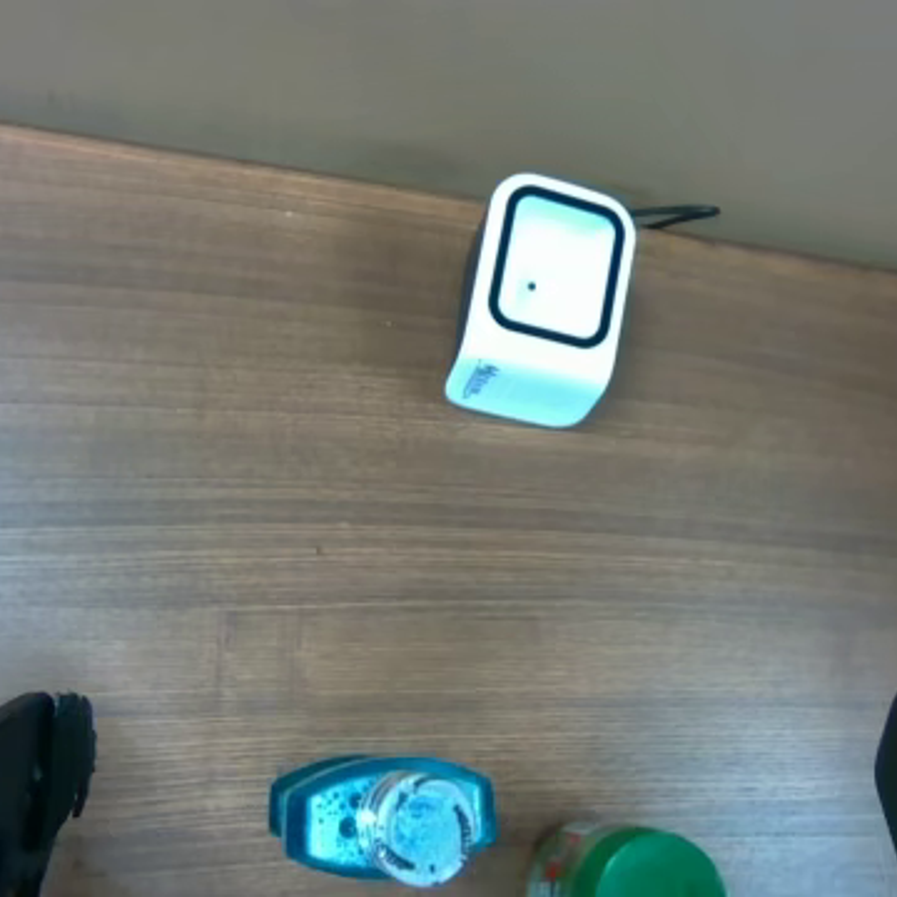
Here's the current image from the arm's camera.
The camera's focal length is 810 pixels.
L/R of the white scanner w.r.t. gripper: right
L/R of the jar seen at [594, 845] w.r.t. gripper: right
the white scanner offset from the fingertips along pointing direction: 384 mm
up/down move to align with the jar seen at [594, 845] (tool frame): 246 mm down
